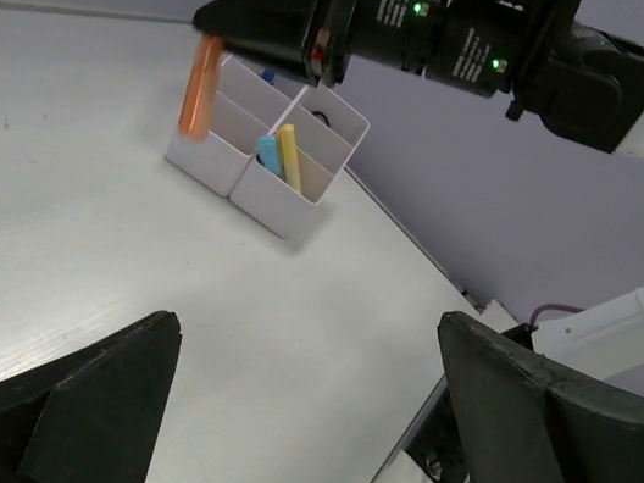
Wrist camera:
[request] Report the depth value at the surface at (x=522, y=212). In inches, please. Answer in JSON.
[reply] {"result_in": 29.2}
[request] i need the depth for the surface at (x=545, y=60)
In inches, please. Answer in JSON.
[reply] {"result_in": 11.3}
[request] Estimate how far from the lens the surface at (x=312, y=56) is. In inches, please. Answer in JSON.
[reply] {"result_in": 12.1}
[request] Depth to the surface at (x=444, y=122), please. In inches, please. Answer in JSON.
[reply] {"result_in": 30.2}
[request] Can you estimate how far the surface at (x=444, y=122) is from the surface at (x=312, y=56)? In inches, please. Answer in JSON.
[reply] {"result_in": 20.0}
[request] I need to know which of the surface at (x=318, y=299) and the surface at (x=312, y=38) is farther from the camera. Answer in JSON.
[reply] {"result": "surface at (x=318, y=299)"}
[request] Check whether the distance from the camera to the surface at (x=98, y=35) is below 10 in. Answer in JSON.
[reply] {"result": false}
